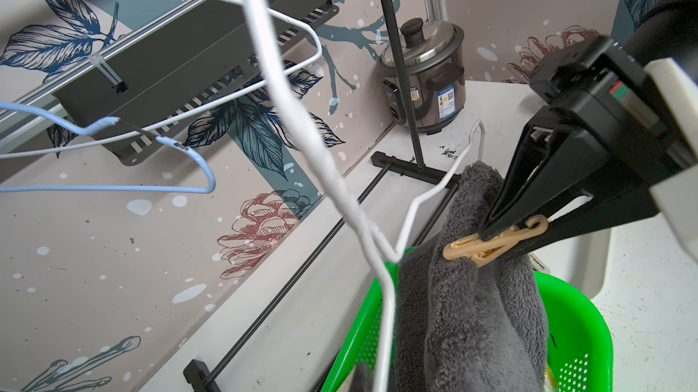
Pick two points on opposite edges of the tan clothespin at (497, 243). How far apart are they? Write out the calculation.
Physical span ≈ 6.9 cm
Opposite edges: (448, 260), (548, 226)
Span in the image = √((548 − 448)² + (260 − 226)²) = 106 px
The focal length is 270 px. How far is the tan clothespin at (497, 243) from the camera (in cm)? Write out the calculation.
Distance from the camera = focal length × physical span ÷ span in the image = 270 × 6.9 ÷ 106 = 17.6 cm
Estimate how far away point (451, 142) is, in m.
0.667
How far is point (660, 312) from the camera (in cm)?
33.8
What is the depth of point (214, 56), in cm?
35.1
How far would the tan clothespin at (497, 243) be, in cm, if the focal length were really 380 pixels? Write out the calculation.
Distance from the camera = focal length × physical span ÷ span in the image = 380 × 6.9 ÷ 106 = 24.7 cm
